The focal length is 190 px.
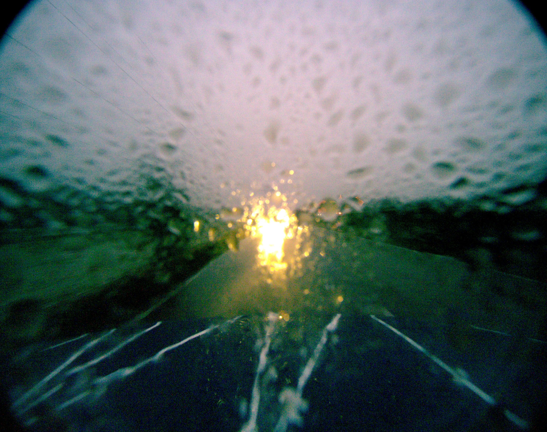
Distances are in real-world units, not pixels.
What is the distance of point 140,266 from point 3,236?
5527 cm

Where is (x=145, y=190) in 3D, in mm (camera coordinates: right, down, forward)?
(-6500, -1409, 9700)

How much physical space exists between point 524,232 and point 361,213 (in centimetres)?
3451

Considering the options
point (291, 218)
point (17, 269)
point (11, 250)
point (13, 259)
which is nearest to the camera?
point (17, 269)

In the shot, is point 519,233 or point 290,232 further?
point 519,233

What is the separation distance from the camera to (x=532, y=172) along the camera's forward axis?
8.58m

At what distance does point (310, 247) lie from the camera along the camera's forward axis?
10.1 meters

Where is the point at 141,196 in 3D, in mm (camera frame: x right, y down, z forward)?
(-6372, -1031, 9228)

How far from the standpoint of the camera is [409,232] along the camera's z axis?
22400mm

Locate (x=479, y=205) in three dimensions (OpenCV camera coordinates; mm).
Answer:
(10824, -692, 10163)

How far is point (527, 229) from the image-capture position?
25.1ft

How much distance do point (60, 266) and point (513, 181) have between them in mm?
35818

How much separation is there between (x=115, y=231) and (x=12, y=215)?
6027 centimetres

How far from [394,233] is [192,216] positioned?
22.8 metres

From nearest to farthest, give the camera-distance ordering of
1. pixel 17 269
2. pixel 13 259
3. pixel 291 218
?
pixel 17 269 → pixel 13 259 → pixel 291 218

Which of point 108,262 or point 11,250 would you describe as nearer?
point 108,262

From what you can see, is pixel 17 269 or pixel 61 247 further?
pixel 61 247

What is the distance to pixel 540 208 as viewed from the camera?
784 cm

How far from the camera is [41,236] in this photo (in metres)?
45.5

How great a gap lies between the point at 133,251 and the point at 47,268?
867 centimetres

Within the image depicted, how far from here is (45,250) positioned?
1141 inches

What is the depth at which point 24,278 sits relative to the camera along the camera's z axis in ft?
52.9

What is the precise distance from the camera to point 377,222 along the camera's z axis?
101 feet
